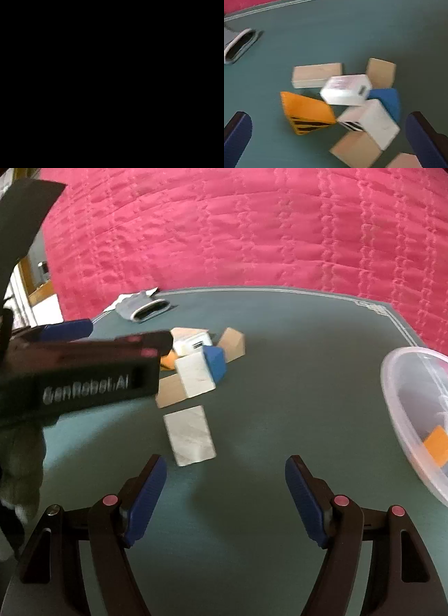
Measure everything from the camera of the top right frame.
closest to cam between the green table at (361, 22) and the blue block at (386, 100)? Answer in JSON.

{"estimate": "blue block"}

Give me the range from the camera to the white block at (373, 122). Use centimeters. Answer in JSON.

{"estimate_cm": 17.3}

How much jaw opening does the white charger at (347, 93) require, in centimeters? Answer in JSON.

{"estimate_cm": 3.1}

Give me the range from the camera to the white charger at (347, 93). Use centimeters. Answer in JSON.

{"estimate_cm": 19.4}

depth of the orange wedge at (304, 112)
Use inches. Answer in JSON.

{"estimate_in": 7.3}

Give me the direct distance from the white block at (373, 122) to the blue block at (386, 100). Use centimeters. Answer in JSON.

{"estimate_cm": 2.5}

